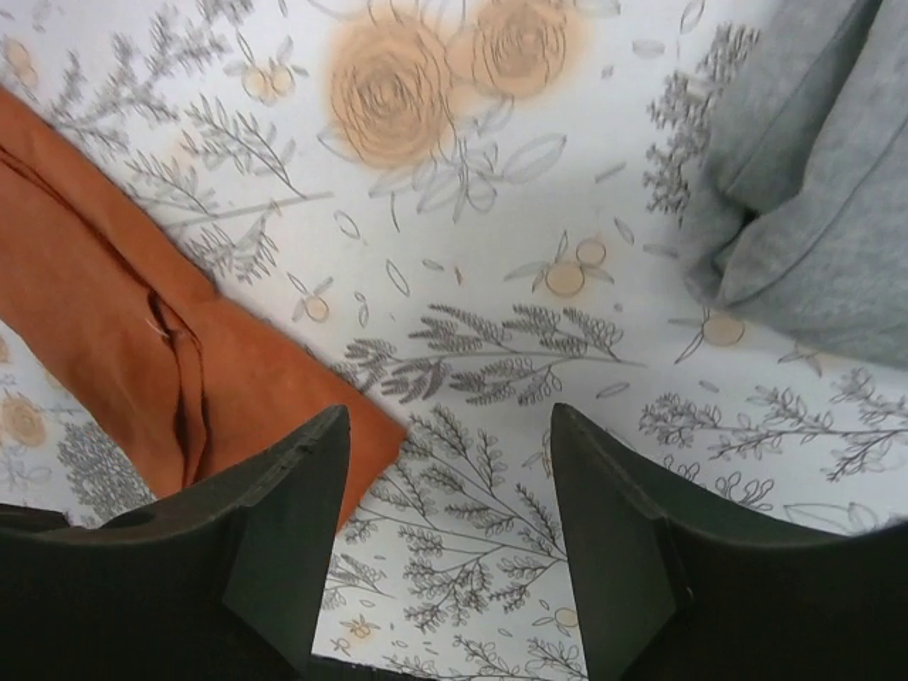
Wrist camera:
side shift to align with the rust cloth @ column 190, row 382 ... Left by 103 mm.
tool tip to the rust cloth @ column 190, row 382 along axis ... 49 mm.
